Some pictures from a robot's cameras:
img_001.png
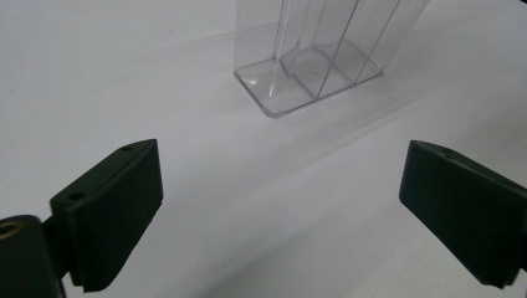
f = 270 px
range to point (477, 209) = 0.07 m
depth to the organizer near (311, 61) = 0.16 m
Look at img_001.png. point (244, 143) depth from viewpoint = 0.18 m
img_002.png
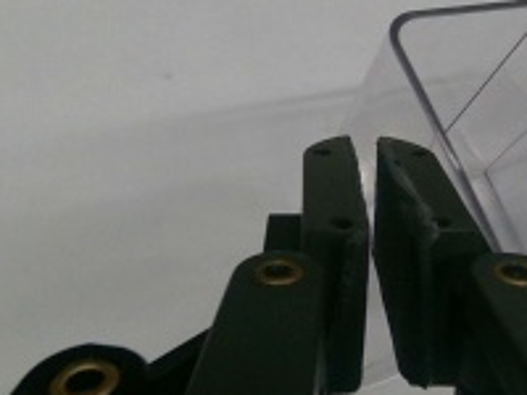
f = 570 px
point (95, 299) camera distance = 0.18 m
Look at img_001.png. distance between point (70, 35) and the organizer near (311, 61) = 0.20 m
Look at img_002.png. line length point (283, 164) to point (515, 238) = 0.09 m
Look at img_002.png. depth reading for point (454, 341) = 0.08 m
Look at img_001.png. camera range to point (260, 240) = 0.14 m
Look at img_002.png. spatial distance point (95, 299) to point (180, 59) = 0.09 m
